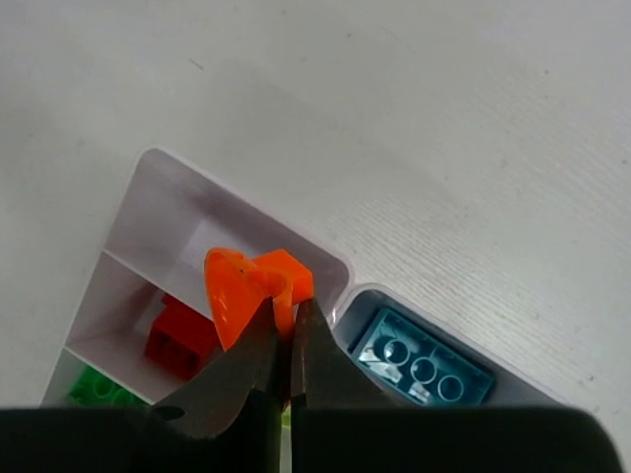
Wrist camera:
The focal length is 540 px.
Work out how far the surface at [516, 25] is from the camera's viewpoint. 0.343 m, roughly.
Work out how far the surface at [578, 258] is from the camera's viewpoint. 0.334 m, roughly.
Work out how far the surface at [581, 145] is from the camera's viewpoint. 0.339 m, roughly.
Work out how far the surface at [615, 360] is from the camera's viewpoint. 0.330 m, roughly.
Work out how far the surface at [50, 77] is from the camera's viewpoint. 0.337 m, roughly.
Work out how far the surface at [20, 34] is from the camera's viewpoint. 0.339 m, roughly.
